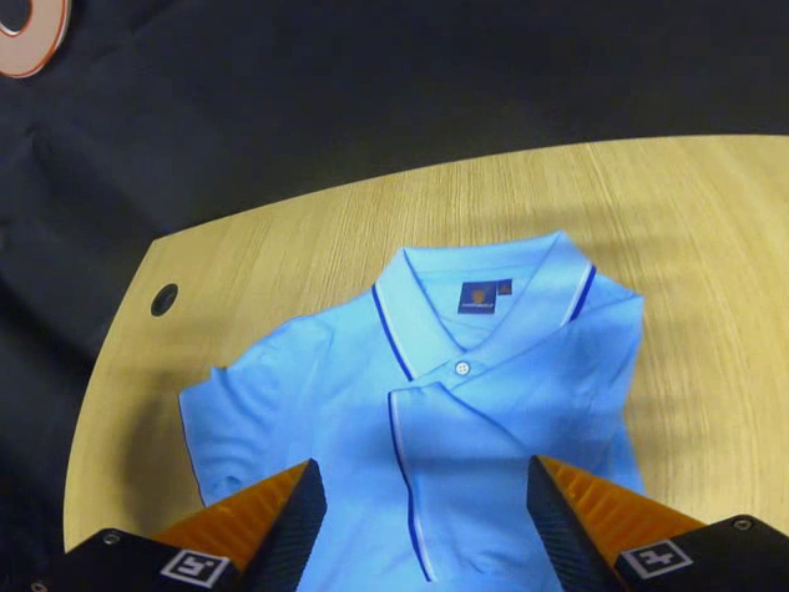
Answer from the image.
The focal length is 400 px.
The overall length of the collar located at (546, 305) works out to 16.7 cm.
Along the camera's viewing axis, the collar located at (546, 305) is 27.4 cm out.
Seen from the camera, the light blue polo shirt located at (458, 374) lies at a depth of 27.1 cm.
